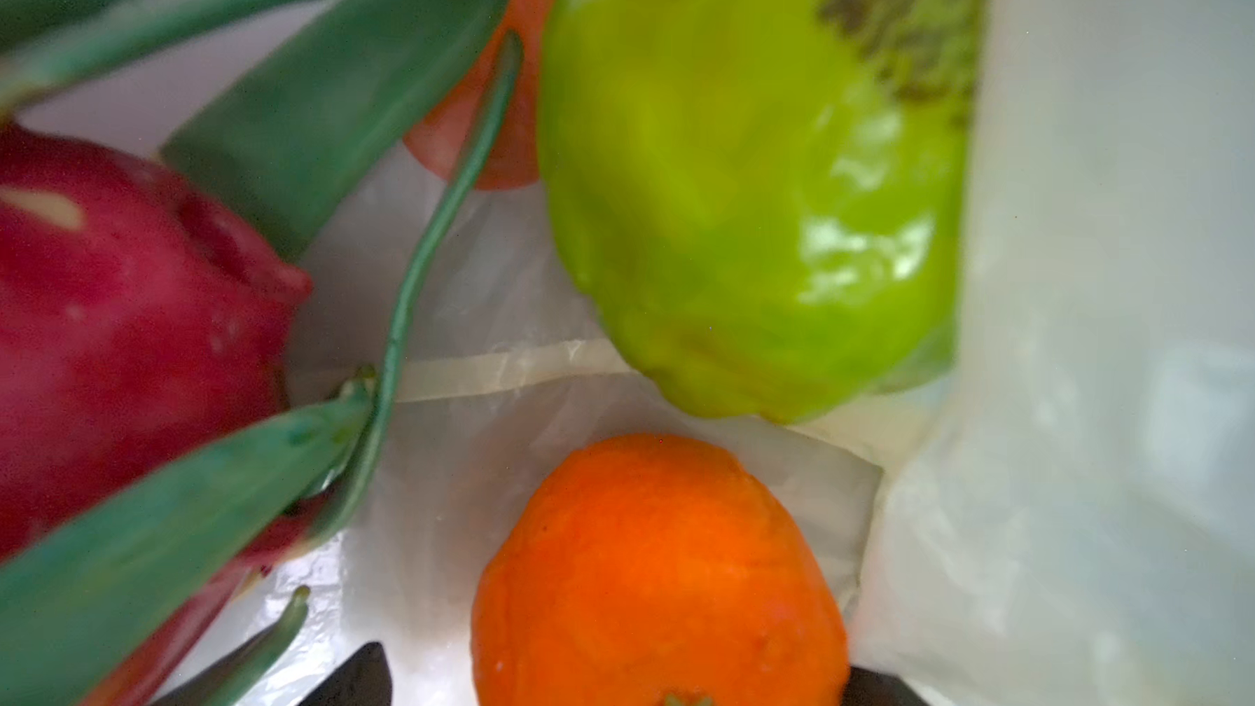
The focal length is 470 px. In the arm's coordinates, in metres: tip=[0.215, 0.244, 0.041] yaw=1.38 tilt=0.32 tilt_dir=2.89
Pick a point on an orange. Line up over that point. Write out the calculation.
Orange: pixel (653, 594)
Spot straight below the gripper: (606, 665)
Offset right in the image ≈ 0.007 m
Offset up in the image ≈ 0.022 m
Image right, in the arm's axes = (cos(yaw), sin(yaw)) = (cos(1.38), sin(1.38)) = (0.190, 0.982)
Image up, in the arm's axes = (-sin(yaw), cos(yaw)) = (-0.982, 0.190)
Move = offset right × image right + offset up × image up = 0.007 × (0.190, 0.982) + 0.022 × (-0.982, 0.190) = (-0.020, 0.011) m
Target = tip + move = (0.215, 0.244) + (-0.020, 0.011) = (0.195, 0.255) m
Distance to move = √((-0.020)² + 0.011²) = 0.023 m
Lined up before moving (within 0.02 m)? 0.023 ≥ 0.02, so no
